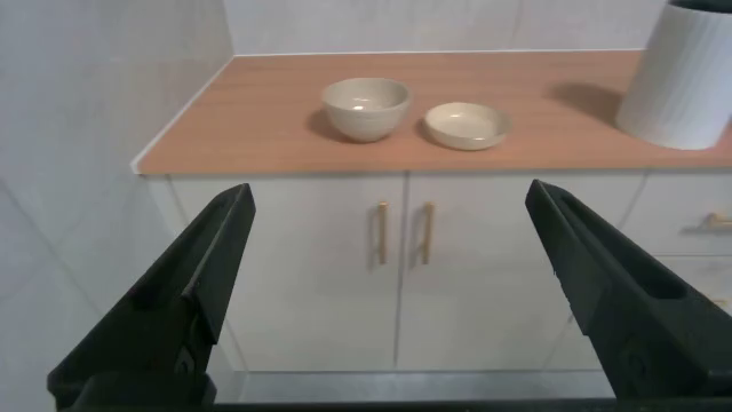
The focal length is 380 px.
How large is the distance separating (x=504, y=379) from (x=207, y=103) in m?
1.007

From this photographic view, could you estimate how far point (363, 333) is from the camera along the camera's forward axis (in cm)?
85.3

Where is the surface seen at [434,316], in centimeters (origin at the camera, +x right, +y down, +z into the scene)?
(15.3, 23.1, 81.4)

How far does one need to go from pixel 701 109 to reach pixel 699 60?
0.235 feet

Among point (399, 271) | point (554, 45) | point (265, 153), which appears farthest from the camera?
point (554, 45)

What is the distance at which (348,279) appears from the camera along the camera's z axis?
73.4cm

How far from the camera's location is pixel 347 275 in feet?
2.375

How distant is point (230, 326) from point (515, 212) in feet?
2.097

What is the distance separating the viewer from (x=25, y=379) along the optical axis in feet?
1.286

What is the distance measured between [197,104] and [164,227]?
24.4 cm

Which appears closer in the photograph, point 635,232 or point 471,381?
point 635,232

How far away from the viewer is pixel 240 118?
647 mm

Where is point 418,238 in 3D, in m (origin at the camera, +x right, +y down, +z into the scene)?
(0.097, 0.050, 0.671)

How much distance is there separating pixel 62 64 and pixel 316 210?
1.215ft

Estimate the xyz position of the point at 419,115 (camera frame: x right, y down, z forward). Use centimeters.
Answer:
(9.8, -17.1, 66.5)

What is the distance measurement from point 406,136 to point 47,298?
510 millimetres

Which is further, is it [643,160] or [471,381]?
[471,381]

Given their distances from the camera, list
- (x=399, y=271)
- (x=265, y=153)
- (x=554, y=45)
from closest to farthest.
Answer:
1. (x=265, y=153)
2. (x=399, y=271)
3. (x=554, y=45)

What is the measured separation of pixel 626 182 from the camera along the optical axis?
0.598 metres

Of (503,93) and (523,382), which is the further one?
(523,382)

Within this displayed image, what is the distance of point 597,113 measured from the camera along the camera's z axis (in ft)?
2.252

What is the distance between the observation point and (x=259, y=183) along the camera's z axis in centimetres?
57.2

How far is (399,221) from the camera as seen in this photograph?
2.097ft
